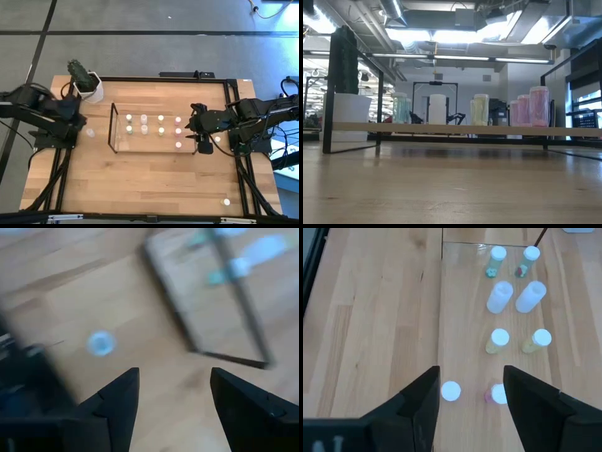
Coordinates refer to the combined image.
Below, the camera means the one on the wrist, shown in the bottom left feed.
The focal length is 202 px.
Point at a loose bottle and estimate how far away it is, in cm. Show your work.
Position in the image: (100, 343)
Edge pixels: (86, 343), (115, 343)
Span in pixels = 115 − 86 = 29 px
Physical span ≈ 4.4 cm
Distance = focal length × physical span / span in pixels = 202 × 4.4 / 29 = 30.6 cm
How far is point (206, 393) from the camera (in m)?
0.396
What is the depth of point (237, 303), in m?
0.355
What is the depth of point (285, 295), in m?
0.389
